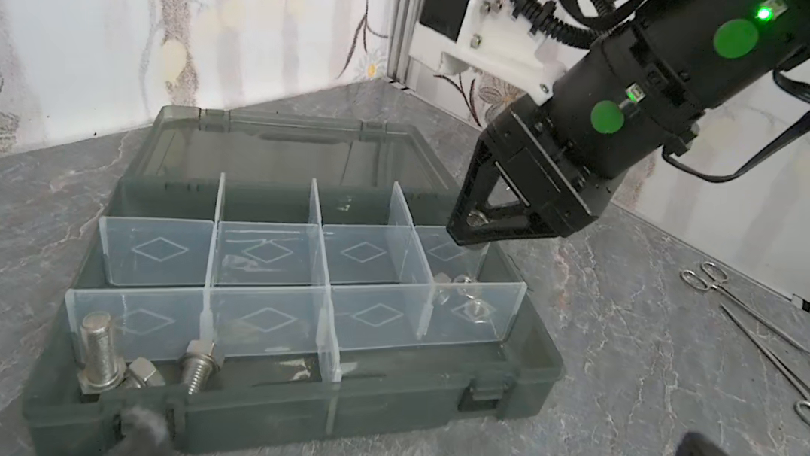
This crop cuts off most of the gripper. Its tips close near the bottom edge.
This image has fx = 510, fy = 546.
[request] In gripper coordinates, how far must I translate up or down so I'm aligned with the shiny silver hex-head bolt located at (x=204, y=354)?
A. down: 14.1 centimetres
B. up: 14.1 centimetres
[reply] A
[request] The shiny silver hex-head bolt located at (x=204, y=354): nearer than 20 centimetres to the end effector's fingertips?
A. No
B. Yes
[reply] A
